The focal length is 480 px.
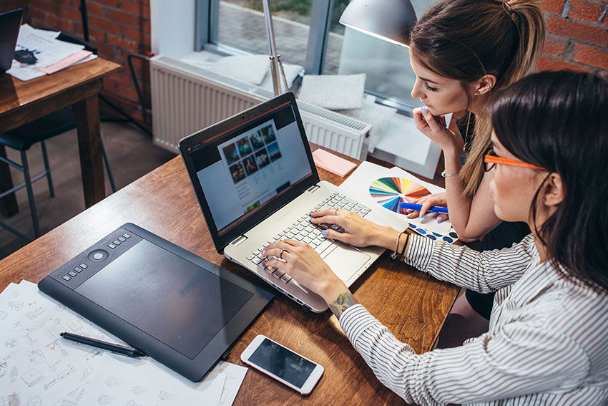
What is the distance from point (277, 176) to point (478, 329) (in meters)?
0.65

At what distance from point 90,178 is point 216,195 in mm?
1305

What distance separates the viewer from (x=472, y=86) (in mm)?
1192

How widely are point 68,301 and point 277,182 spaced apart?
517 mm

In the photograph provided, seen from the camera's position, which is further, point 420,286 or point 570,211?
point 420,286

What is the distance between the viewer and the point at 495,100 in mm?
791

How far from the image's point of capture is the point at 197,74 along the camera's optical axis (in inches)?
94.3

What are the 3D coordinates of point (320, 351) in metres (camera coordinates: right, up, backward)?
(0.03, -0.27, -0.88)

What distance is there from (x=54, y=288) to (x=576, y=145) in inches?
36.0

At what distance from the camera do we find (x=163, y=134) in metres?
2.78

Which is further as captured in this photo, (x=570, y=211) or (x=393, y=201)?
(x=393, y=201)

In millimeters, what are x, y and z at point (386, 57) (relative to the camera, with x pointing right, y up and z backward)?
(412, 724, -2387)

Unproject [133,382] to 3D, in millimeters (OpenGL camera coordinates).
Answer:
(-277, -291, -787)

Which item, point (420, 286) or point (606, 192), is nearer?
point (606, 192)

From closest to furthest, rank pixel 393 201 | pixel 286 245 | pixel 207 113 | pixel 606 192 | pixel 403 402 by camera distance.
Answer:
pixel 606 192
pixel 403 402
pixel 286 245
pixel 393 201
pixel 207 113

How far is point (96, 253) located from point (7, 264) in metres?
0.17

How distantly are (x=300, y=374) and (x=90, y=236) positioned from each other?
0.56 metres

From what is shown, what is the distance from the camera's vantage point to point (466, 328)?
1241 millimetres

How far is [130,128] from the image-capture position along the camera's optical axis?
3.06m

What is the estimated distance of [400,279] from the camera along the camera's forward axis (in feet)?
3.55

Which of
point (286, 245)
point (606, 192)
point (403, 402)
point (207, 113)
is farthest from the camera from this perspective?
point (207, 113)

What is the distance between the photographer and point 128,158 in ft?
9.17

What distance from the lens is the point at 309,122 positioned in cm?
221
